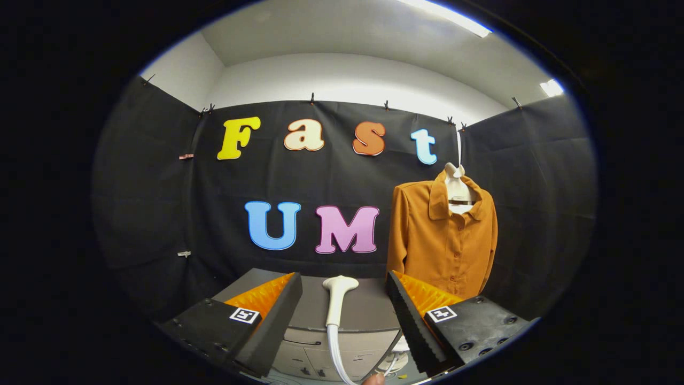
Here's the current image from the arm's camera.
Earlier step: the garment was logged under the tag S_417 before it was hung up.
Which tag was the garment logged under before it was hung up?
S_417

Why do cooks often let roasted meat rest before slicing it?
Resting helps the meat hold on to more of its juices when it is cut.

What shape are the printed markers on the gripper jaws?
The markers are square.

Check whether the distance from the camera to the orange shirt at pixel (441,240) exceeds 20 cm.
yes

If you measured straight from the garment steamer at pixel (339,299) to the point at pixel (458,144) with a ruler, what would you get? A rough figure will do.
152 cm

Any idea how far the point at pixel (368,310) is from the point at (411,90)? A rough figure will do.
167 cm

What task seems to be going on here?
It looks like the gripper is about to pick up the white handheld device, perhaps to steam the hanging shirt.

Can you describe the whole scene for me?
A fisheye view shows a space enclosed by black cloth, with colourful letters spelling "Fast UM" on the back. An orange-brown collared shirt hangs on the right, and a white handheld device with a hose or cable stands in the middle. Two black gripper jaws with orange inner parts reach in from the bottom.

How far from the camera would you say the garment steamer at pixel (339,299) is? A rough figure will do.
42 cm

